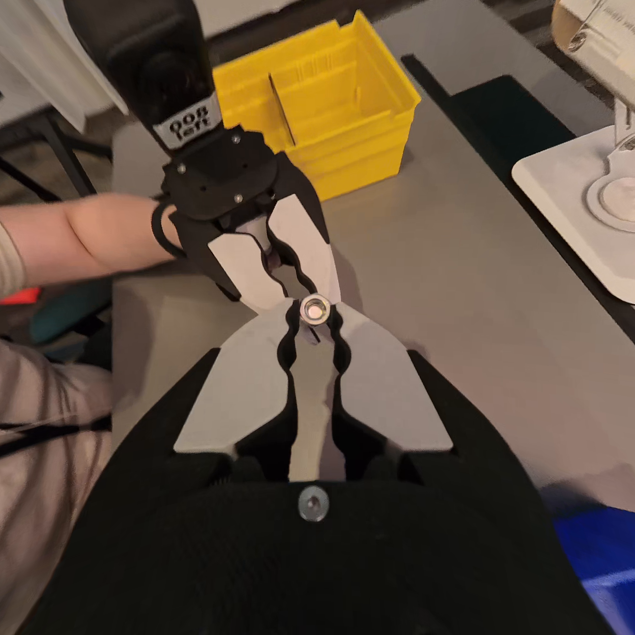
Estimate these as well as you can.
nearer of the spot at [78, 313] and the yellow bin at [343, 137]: The yellow bin at [343, 137].
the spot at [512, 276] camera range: 30.9 centimetres.
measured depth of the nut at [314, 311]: 14.5 centimetres.
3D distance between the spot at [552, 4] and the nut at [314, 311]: 268.4 centimetres.
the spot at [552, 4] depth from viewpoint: 155.6 centimetres.
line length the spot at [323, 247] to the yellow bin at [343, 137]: 21.1 centimetres.
